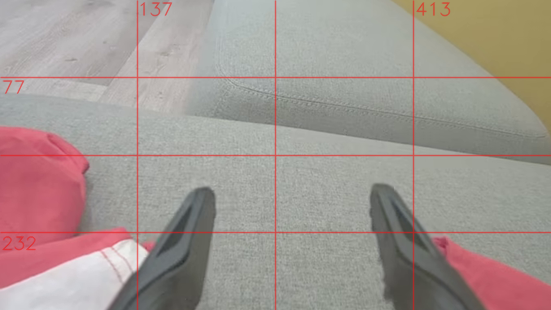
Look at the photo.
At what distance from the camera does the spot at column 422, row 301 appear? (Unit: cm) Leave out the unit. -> 7.4
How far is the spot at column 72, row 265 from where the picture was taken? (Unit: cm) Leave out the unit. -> 15.2
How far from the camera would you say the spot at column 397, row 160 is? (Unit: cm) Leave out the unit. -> 34.0
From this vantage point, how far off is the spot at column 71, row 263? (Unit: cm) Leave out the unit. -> 15.3
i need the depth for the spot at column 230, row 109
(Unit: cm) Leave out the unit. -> 51.3
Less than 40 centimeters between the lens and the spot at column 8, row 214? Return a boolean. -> true
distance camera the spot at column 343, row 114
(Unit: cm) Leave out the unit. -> 52.3
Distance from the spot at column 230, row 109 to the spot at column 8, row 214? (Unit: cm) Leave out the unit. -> 36.3
